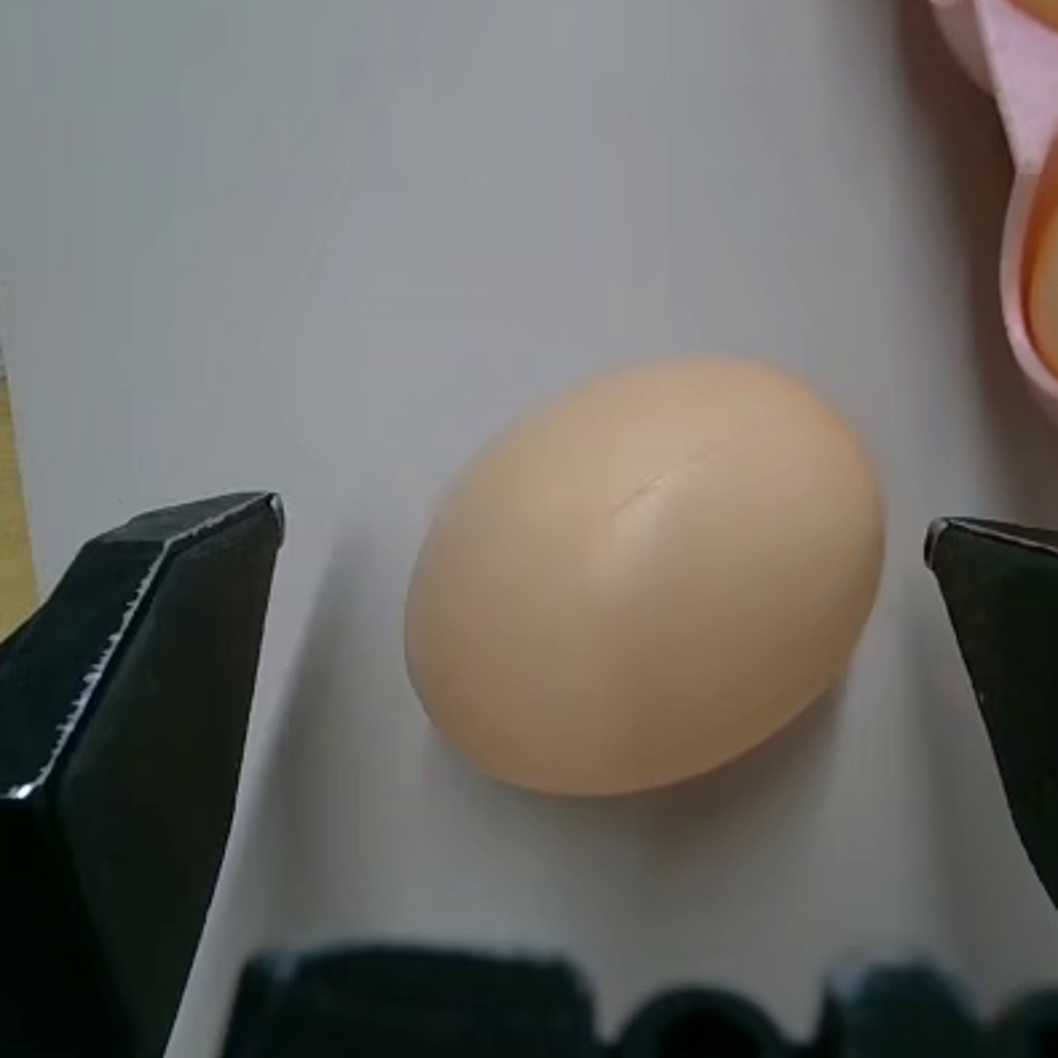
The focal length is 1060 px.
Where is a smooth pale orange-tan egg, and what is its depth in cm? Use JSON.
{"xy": [644, 582], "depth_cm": 9.2}
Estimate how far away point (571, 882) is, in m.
0.11
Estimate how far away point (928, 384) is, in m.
0.13
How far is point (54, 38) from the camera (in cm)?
15.6
